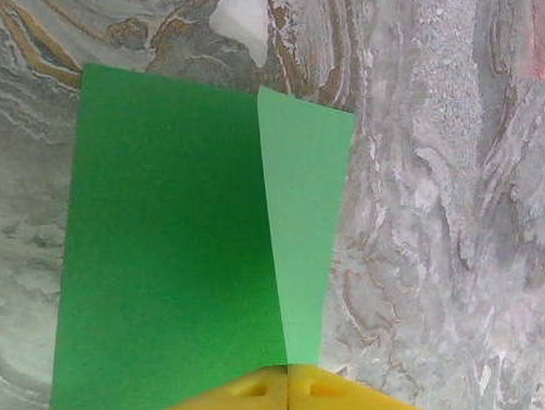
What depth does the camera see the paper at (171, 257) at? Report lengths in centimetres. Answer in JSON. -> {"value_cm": 11.0}
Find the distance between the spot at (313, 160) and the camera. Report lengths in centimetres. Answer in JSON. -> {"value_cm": 15.7}
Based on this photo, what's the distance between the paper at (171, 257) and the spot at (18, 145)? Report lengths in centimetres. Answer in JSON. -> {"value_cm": 3.8}
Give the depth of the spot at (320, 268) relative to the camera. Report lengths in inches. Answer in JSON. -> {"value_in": 6.9}
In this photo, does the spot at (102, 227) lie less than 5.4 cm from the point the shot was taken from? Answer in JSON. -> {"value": false}
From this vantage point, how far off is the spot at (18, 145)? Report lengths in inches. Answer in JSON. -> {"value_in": 3.7}
